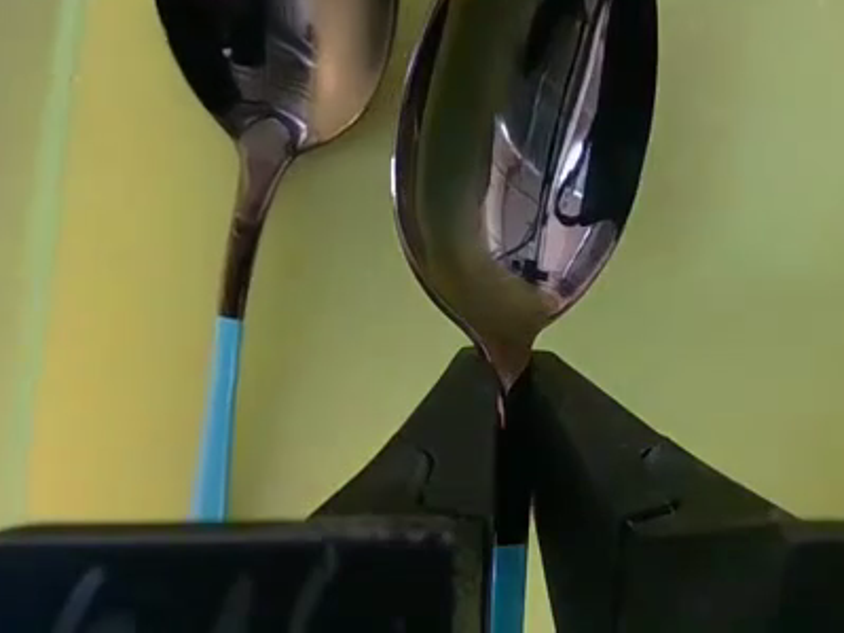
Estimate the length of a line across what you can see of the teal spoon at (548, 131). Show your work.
True span ≈ 3.4 cm
Edge pixels: (404, 105), (645, 149)
Span in pixels = √((645 - 404)² + (149 - 105)²) = 245 px
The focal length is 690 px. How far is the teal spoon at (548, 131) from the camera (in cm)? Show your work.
Distance from the camera = focal length × true span / span in pixels = 690 × 3.4 / 245 = 9.6 cm
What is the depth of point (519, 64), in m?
0.089
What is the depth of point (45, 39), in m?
0.118
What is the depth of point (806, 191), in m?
0.112
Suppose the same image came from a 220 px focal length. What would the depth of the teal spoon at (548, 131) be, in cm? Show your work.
Distance from the camera = focal length × true span / span in pixels = 220 × 3.4 / 245 = 3.1 cm
